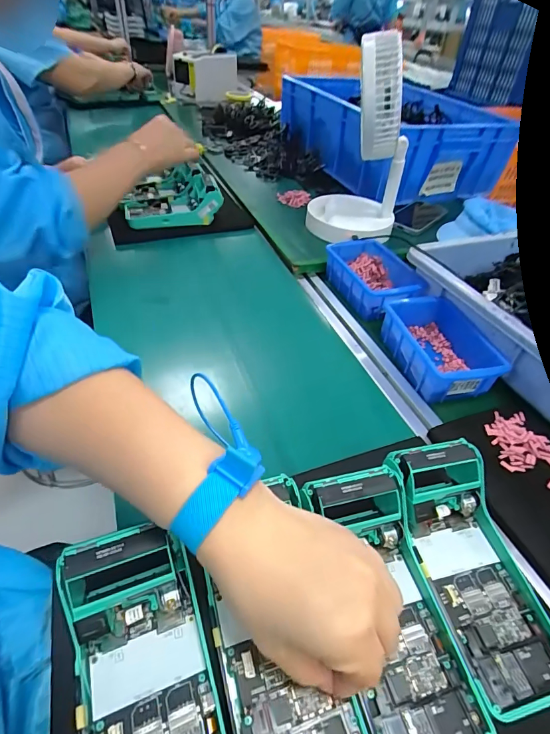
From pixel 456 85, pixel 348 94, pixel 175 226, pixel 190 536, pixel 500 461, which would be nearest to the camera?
pixel 190 536

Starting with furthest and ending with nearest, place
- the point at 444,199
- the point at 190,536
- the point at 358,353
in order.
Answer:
the point at 444,199, the point at 358,353, the point at 190,536

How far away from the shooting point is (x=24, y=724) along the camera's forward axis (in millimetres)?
246

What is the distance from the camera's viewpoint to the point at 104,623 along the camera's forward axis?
0.775 ft

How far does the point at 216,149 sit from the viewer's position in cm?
97.6

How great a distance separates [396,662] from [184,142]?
0.694 m

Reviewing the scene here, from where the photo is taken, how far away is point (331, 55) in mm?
1853

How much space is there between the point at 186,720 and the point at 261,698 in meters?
0.045

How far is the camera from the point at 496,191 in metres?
0.996

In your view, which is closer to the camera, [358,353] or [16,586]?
[16,586]

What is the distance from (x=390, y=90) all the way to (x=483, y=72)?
1106 millimetres

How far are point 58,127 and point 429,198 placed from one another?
1125mm

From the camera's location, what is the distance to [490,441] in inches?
15.68

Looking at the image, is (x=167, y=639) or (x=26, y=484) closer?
(x=167, y=639)

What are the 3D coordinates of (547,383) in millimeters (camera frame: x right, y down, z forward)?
(292, 18, 418)

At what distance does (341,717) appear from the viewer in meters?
0.233

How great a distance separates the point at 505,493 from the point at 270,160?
0.807 m

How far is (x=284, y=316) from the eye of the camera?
823 mm

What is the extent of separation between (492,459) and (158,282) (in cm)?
60.8

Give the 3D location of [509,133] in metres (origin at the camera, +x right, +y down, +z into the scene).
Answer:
(0.426, -0.423, 0.708)

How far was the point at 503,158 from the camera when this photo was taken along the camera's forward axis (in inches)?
29.49

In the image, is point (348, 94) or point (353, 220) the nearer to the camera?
point (353, 220)

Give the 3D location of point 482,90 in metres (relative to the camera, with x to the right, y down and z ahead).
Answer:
(0.687, -0.916, 1.291)
